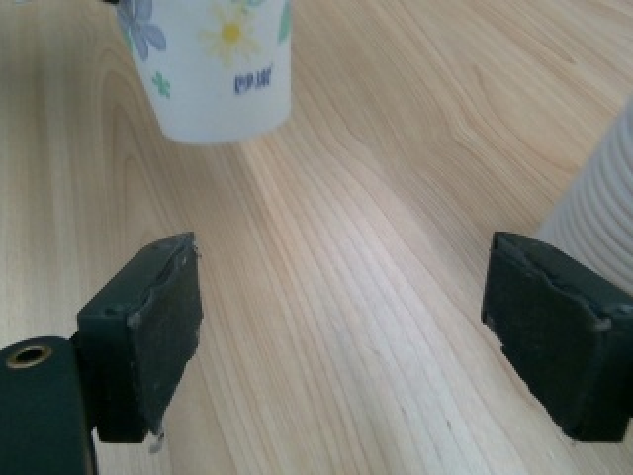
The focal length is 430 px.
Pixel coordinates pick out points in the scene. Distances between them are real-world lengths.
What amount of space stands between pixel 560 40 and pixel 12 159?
0.362 m

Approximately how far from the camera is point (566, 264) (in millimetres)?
83

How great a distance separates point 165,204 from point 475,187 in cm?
16.7

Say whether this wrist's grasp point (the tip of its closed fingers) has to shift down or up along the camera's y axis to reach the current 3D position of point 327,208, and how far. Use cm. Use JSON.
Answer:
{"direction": "up", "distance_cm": 2.1}

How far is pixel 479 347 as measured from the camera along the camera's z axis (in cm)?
18.3

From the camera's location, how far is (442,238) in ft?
0.698

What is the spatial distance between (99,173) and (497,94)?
0.800 feet

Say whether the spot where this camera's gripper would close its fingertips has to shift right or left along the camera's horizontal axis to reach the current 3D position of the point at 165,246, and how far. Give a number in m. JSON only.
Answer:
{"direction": "left", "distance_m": 0.039}

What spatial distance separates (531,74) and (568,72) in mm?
24

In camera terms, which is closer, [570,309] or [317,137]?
[570,309]

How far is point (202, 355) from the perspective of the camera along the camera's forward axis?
0.187 m

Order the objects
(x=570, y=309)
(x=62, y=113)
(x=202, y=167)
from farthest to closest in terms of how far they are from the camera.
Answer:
1. (x=62, y=113)
2. (x=202, y=167)
3. (x=570, y=309)

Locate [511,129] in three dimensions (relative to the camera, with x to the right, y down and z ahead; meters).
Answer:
(0.112, -0.062, 0.249)

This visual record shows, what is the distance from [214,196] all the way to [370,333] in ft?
0.365

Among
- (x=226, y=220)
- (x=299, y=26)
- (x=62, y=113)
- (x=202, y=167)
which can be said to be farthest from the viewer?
(x=299, y=26)

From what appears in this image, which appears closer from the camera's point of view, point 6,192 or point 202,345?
point 202,345

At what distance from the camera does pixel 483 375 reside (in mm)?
177

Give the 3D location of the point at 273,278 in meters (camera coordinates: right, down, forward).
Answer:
(-0.020, 0.019, 0.206)

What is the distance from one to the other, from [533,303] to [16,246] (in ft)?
0.801

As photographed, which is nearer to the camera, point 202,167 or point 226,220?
point 226,220

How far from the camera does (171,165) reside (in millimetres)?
247

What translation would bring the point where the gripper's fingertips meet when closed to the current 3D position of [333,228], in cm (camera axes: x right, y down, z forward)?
(0.2, -1.1, 10.6)

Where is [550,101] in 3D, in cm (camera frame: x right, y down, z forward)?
(14.1, -8.2, 26.0)

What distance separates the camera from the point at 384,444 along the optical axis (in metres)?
0.165

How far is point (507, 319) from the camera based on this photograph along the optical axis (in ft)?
0.302

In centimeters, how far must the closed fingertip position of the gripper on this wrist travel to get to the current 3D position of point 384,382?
8.7

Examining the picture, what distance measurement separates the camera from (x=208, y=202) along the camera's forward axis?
23.2 centimetres
